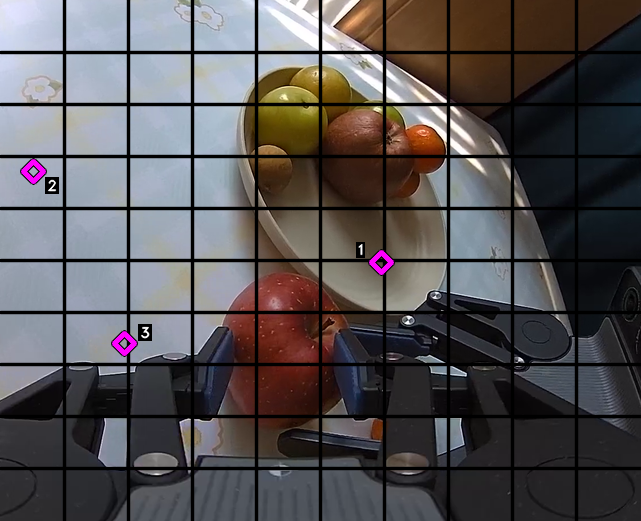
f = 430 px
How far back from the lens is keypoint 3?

About 17.5 cm.

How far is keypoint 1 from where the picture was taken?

About 31.3 cm.

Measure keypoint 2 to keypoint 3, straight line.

About 9.5 cm.

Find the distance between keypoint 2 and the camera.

About 16.9 cm.

